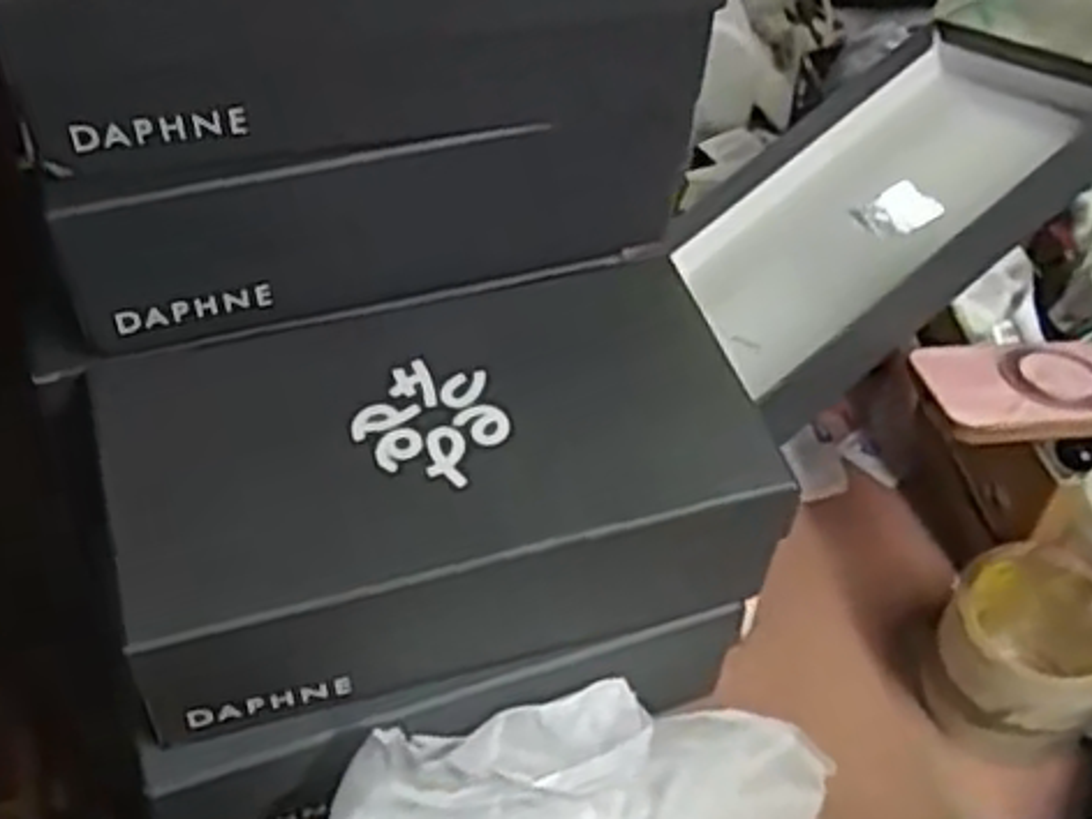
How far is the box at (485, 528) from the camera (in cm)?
62.7
